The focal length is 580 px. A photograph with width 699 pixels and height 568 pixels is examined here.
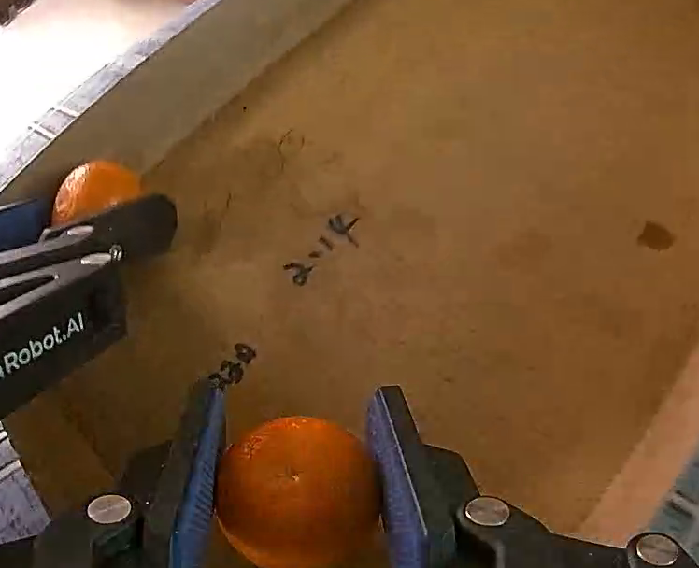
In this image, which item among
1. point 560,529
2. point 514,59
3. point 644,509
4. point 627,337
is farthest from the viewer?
point 514,59

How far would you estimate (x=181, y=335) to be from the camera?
0.556 feet

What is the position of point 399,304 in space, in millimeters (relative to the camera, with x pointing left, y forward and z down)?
(-14, 159, 6)

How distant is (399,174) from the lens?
18.3 centimetres

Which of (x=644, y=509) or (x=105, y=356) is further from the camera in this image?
(x=105, y=356)

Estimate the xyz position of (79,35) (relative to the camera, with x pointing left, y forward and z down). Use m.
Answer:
(1.043, 1.922, -0.975)

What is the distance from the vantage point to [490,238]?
16.4 centimetres

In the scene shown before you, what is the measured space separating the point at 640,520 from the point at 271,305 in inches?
4.55

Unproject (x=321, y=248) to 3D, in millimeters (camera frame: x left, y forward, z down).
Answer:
(8, 174, -11)

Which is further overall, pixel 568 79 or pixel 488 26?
pixel 488 26

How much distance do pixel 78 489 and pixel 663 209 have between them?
0.180m

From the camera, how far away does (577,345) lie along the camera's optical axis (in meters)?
0.142

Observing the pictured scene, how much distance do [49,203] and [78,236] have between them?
0.067 meters

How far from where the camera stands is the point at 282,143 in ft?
0.665

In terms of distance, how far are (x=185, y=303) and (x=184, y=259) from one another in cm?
1.7

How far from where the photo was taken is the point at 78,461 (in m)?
0.138

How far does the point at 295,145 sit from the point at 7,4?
318.2cm

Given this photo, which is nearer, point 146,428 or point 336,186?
point 146,428

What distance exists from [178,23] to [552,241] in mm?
219

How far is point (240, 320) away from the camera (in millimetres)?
168

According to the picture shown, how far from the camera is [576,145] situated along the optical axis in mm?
175

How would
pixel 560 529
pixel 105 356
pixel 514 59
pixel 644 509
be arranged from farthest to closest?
1. pixel 514 59
2. pixel 105 356
3. pixel 560 529
4. pixel 644 509

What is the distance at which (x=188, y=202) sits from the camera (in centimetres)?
19.8
